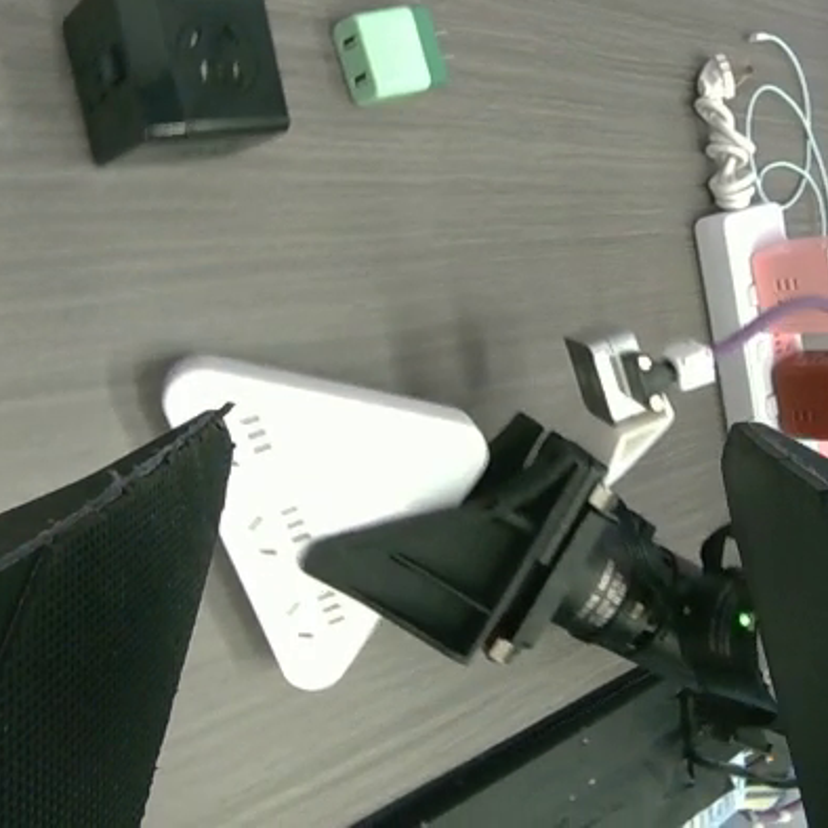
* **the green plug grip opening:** 1.9 inches
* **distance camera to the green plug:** 15.4 inches
